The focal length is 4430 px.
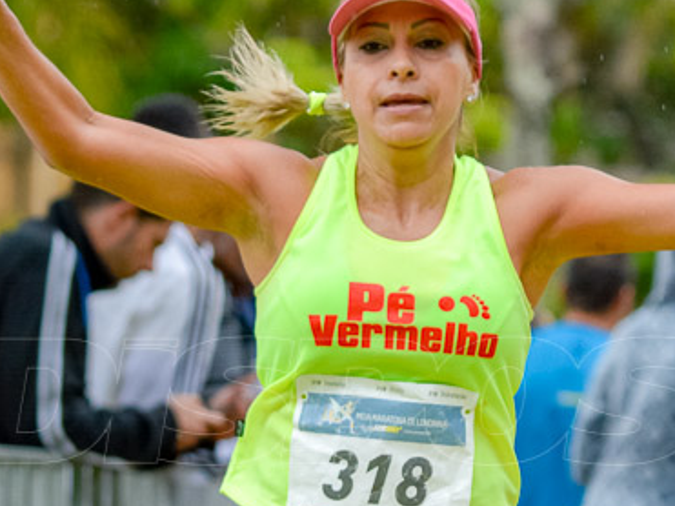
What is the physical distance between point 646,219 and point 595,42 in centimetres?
2760

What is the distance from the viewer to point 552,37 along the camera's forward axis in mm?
23252

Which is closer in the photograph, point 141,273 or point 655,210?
point 655,210

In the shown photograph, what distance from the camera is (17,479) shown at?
421 inches

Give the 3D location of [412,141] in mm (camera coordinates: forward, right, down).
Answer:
(7550, 127, -191)

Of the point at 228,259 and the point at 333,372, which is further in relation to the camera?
the point at 228,259

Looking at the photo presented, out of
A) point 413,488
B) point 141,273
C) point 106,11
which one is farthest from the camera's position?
point 106,11

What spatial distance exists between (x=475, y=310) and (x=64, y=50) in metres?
11.1

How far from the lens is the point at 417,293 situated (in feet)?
24.4

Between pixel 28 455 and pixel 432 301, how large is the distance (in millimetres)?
3343

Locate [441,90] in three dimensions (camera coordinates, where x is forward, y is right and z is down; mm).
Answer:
(7624, 178, -280)

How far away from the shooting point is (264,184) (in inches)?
305

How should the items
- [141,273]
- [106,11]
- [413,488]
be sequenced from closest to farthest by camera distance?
[413,488], [141,273], [106,11]

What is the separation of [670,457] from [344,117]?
14.6 feet

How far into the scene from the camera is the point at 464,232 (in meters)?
7.63

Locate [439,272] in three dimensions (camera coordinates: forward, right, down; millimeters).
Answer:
(7491, 172, 32)

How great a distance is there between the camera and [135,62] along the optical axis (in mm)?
36290

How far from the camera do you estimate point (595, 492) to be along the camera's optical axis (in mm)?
12985

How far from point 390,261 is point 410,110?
10.9 inches

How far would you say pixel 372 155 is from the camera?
25.3 ft

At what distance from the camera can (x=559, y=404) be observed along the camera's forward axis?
13.2 metres

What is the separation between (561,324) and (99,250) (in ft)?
12.1

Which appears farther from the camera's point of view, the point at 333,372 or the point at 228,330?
the point at 228,330
